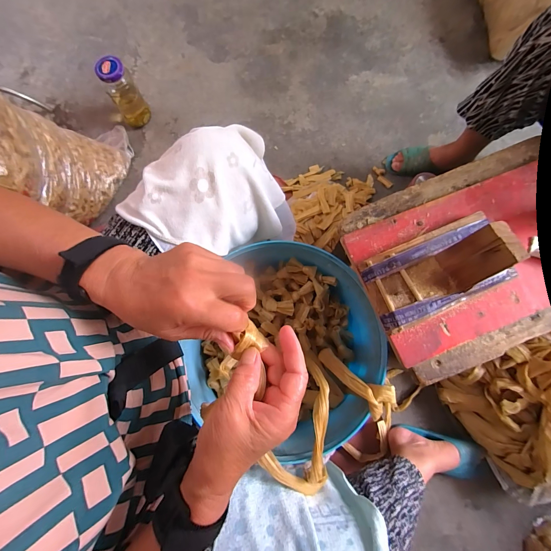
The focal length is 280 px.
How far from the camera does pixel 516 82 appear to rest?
1.797 ft

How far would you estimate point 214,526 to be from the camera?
0.733 ft

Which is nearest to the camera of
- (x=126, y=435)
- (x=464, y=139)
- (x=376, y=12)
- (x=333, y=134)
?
(x=126, y=435)

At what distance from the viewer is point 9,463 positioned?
7.49 inches

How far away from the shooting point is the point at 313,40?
0.968 meters

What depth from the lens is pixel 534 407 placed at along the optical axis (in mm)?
620

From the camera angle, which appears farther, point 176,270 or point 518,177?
point 518,177

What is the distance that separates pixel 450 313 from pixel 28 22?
161.1 centimetres

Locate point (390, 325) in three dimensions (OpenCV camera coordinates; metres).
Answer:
(0.126, 0.054, 0.308)

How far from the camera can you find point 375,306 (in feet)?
1.063

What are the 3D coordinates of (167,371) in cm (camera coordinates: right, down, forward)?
(-12.4, 11.1, 32.5)

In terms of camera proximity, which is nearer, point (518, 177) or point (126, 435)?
point (126, 435)

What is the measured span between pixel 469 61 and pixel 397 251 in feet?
3.547

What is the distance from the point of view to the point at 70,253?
23.9 centimetres

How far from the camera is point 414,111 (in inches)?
35.62

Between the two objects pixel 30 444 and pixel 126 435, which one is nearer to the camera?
pixel 30 444

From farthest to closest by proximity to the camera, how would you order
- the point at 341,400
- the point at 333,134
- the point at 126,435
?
the point at 333,134 > the point at 341,400 > the point at 126,435

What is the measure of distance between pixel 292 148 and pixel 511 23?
74.4 centimetres

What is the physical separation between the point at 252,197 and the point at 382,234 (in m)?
0.187

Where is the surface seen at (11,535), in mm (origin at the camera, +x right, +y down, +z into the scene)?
(-165, 163, 177)

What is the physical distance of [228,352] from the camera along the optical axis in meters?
0.256

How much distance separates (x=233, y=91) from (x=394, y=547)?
1144 mm

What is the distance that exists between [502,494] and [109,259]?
943 mm
